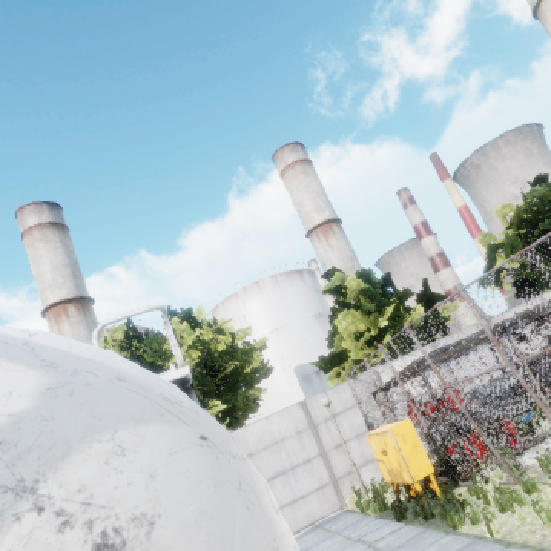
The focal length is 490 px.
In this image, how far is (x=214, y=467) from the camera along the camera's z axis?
2064 mm

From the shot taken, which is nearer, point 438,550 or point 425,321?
point 438,550

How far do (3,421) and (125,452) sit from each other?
398 mm

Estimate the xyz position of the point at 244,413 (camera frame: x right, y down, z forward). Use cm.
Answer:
(-110, 565, 2041)

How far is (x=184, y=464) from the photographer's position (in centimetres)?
196

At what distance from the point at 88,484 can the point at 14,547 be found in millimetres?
255

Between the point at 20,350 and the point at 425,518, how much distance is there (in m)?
10.6

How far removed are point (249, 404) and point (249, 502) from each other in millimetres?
18606

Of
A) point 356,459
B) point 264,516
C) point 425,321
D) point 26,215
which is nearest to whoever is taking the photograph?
point 264,516

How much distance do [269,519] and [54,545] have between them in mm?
900

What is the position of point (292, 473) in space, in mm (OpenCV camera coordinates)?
(670, 6574, 16370)

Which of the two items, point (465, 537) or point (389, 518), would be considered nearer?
point (465, 537)

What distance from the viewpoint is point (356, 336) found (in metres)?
19.7

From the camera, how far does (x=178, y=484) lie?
1.87 metres

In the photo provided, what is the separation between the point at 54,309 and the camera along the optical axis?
6312cm

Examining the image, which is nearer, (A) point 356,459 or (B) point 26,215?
(A) point 356,459

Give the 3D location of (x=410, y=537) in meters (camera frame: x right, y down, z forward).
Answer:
(2.85, 5.46, 9.94)

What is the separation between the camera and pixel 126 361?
2.39m

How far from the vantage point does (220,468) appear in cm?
208

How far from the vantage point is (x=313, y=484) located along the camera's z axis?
16.4 metres

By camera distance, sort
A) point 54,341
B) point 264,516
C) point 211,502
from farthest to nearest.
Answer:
1. point 54,341
2. point 264,516
3. point 211,502

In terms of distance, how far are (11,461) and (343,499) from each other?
54.1ft

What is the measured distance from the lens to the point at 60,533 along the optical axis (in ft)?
5.08
